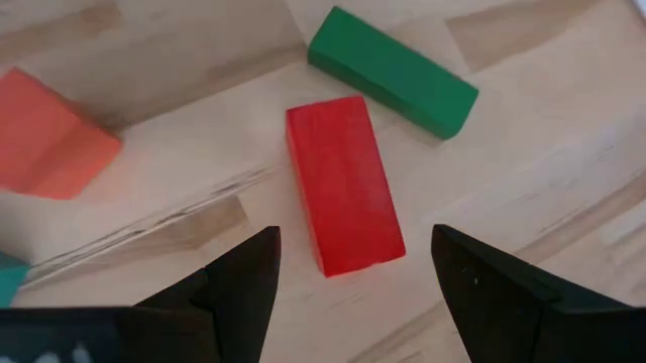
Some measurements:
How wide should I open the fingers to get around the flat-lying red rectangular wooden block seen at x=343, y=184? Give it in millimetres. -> The estimated width of the flat-lying red rectangular wooden block seen at x=343, y=184 is 31 millimetres.
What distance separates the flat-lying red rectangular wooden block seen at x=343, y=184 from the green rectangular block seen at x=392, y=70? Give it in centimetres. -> The direct distance between the flat-lying red rectangular wooden block seen at x=343, y=184 and the green rectangular block seen at x=392, y=70 works out to 5.7 centimetres.
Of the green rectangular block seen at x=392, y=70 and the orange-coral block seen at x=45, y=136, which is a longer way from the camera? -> Of the green rectangular block seen at x=392, y=70 and the orange-coral block seen at x=45, y=136, the one farther from the camera is the green rectangular block.
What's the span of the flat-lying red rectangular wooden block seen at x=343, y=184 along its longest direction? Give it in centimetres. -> Measured along its longest side, the flat-lying red rectangular wooden block seen at x=343, y=184 is about 6.0 centimetres.
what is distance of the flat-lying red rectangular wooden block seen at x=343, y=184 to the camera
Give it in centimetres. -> The flat-lying red rectangular wooden block seen at x=343, y=184 appears at a camera distance of 11.6 centimetres.
